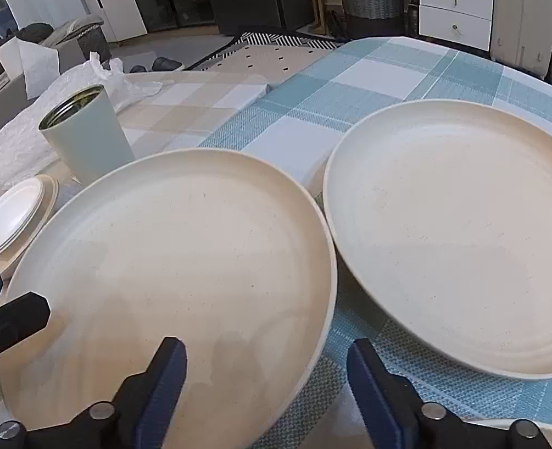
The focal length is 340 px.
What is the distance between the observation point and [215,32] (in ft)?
7.336

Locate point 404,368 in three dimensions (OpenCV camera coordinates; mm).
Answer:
(56, 61, 129)

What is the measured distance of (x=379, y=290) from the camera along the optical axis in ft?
0.455

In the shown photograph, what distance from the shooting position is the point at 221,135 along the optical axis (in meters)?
0.265

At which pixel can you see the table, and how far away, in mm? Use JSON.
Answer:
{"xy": [441, 76], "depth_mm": 284}

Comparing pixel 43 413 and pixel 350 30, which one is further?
pixel 350 30

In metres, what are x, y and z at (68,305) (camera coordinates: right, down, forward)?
(-0.116, 0.043, 0.159)

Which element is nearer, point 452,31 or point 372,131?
point 372,131

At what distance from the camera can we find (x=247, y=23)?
196.9 cm

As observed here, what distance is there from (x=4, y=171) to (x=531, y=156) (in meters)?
0.728

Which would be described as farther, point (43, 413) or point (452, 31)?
point (452, 31)

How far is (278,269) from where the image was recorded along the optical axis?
152 millimetres

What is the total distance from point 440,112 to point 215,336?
0.201 meters

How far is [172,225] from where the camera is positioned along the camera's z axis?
0.599ft

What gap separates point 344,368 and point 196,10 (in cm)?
297.6

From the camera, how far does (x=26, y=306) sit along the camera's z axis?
0.118 m

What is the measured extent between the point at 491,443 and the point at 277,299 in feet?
0.346

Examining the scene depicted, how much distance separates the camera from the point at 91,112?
0.941 feet
